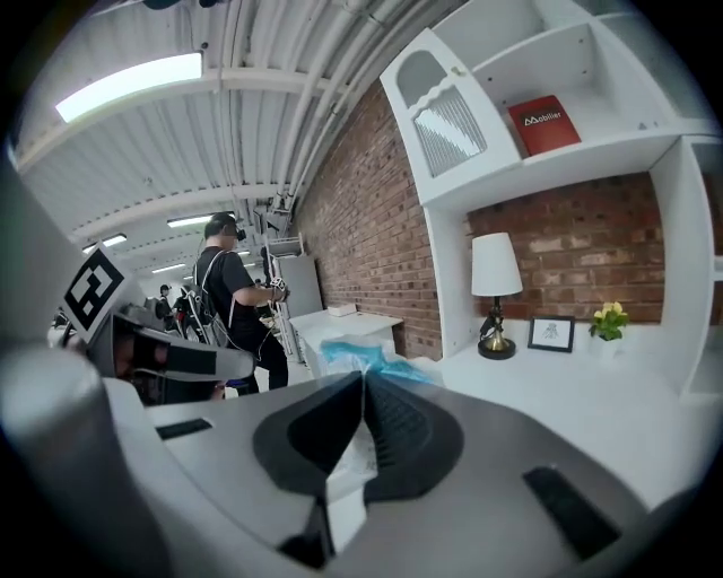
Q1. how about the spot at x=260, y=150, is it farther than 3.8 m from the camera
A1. Nope.

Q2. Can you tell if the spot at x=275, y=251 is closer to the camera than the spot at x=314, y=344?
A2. Nope.

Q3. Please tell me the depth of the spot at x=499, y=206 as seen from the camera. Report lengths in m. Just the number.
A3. 0.52

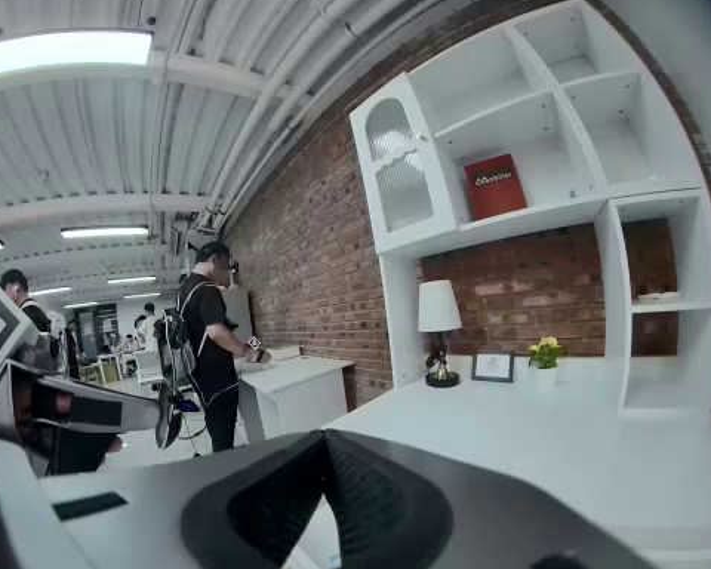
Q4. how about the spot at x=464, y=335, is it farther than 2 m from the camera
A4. Nope.

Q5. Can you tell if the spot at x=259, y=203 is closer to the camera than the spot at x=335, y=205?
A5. Nope.

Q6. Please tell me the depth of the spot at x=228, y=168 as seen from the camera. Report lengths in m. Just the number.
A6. 1.85

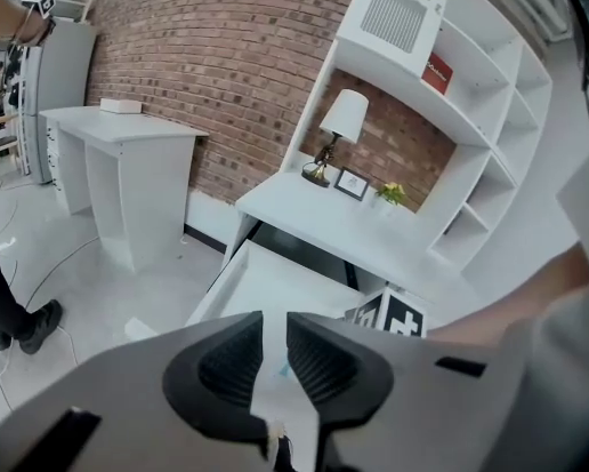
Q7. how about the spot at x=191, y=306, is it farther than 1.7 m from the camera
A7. Nope.

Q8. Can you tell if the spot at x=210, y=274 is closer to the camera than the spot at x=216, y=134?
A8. Nope.

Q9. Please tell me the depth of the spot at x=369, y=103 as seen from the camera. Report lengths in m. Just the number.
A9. 0.67

